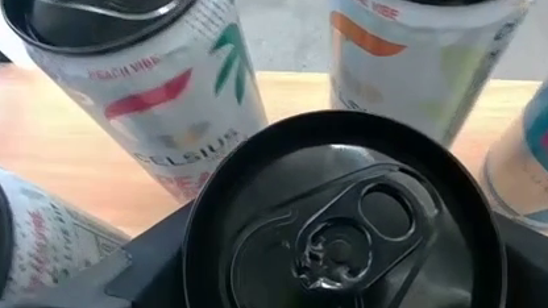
Q1. From the camera, how far is the black-topped can at [340, 238]? Tell me briefly.
A1. About 8.0 centimeters from the camera.

Q2. What's the range from the camera to point [274, 204]? Tell me briefly.
A2. The depth is 8.9 centimeters.

Q3. How far are point [370, 259] and the black-topped can at [340, 238] from each other? Tell me briefly.
A3. I'd say 0.7 centimeters.

Q4. Depth reading at point [477, 262]? Tell me briefly.
A4. I'd estimate 7.9 centimeters.

Q5. Between point [189, 70] and point [61, 192], what's the distance? Tell me briefly.
A5. It's about 20.0 centimeters.

